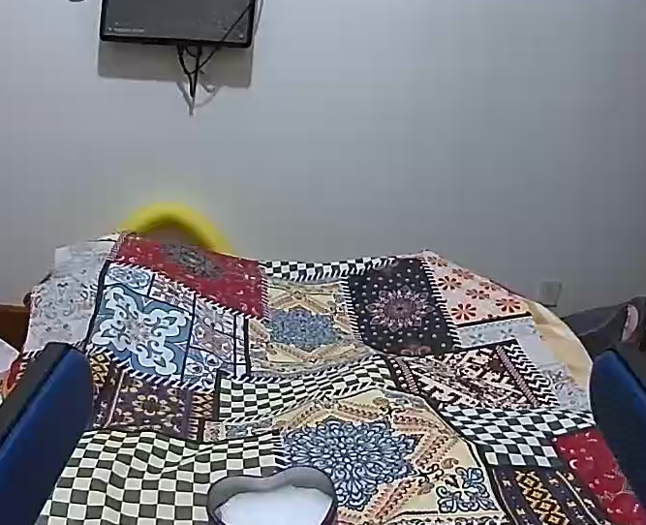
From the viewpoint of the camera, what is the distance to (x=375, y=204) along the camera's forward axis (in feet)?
5.58

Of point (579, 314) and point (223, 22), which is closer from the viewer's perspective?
point (223, 22)

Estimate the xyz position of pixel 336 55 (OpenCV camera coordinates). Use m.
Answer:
(0.035, -0.556, 1.538)

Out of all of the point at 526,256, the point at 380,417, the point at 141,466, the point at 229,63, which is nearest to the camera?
the point at 141,466

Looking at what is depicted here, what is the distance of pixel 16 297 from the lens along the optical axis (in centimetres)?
159.8

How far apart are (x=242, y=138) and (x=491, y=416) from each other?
1.16m

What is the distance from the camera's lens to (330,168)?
1.64m

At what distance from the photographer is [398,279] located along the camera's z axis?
1.02 meters

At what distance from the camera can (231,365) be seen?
0.76 m

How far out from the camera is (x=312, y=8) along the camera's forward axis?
4.869ft

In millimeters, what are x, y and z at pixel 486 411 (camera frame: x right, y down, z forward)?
(177, 167, 625)

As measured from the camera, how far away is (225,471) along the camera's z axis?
504 millimetres

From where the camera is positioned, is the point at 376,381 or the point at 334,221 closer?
the point at 376,381

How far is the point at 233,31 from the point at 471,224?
90.2 cm

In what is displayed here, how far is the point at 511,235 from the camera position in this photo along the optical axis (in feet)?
5.96

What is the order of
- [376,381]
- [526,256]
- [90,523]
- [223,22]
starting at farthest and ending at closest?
[526,256], [223,22], [376,381], [90,523]

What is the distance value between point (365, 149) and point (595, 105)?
78.2 cm

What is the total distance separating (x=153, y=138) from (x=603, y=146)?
1.40 m

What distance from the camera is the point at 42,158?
1.49m

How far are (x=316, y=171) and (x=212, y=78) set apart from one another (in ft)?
1.26

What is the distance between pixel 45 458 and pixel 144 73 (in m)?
1.53

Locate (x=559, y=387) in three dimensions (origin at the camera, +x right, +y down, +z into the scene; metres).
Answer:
(0.317, 0.178, 0.753)

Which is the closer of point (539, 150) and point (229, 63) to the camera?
point (229, 63)
